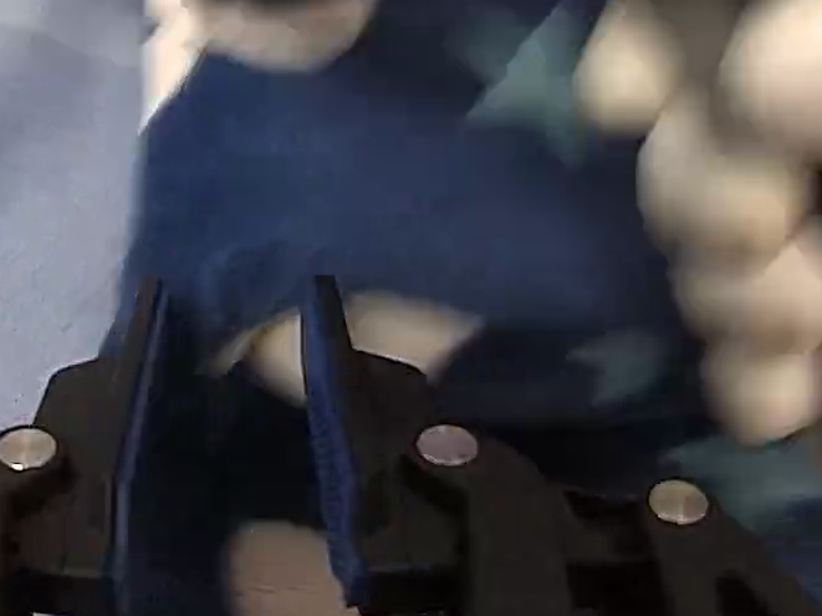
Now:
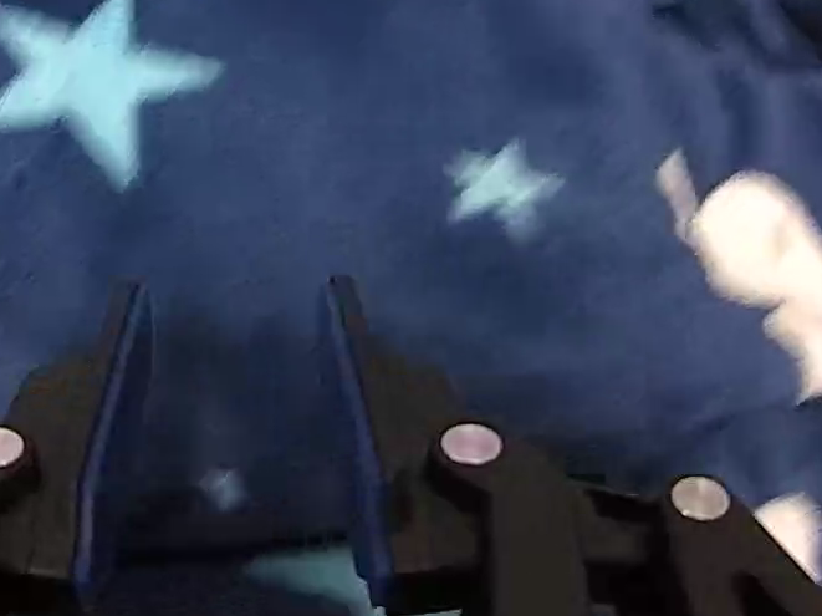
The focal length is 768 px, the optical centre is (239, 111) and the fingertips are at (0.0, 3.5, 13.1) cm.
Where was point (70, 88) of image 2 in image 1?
[531, 92]
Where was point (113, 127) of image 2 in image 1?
[564, 126]
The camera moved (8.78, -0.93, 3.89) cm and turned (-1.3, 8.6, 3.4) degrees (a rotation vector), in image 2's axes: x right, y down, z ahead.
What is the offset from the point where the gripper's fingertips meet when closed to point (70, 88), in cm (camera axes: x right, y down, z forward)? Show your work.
In image 1: (531, 92)
Lens distortion: small
With the camera's turn undone = (531, 92) rotated by (1.3, -8.6, -3.4) degrees = (404, 63)
Disparity in x = 404 - 70 = 334 px
Pixels from centre = 404 - 239 = 165 px
Depth = (focal length * move right - pixels from centre * move ahead) / disparity = (768 * 8.78 - 165 * 3.89) / 334 = (6743.04 - 641.85) / 334 = 6101.19 / 334 = 18.3 cm
Right of the camera = (x - centre x) * depth / focal length = (70 - 239) * 18.3 / 768 = -4.0 cm
Down from the camera = (y - centre y) * depth / focal length = (88 - 111) * 18.3 / 768 = -0.5 cm
Offset = (right, down, depth) - fingertips = (-4.0, -0.5, 18.3) - (0.0, 3.5, 13.1) = (-4.0, -4.0, 5.2) cm
Between the fingers? no
